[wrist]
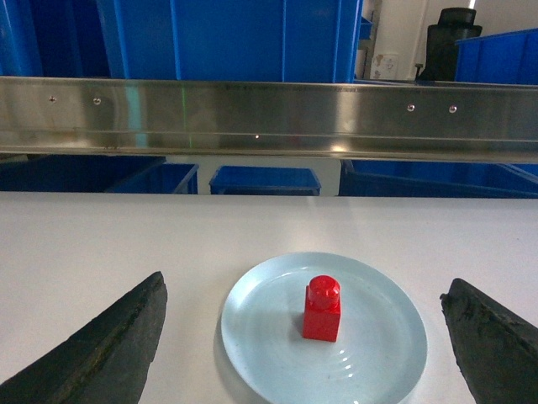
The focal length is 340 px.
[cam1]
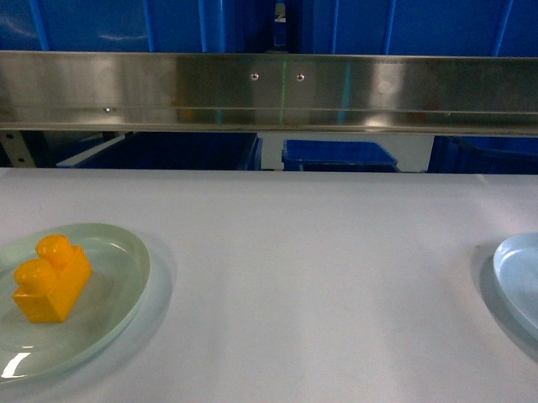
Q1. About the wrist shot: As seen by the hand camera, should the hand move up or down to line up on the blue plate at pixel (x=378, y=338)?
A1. down

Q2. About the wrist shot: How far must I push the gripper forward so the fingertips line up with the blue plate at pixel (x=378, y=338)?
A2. 5.2 in

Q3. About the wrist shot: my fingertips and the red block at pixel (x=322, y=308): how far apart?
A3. 7.9 in

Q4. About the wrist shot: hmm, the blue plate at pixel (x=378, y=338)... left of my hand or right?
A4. right

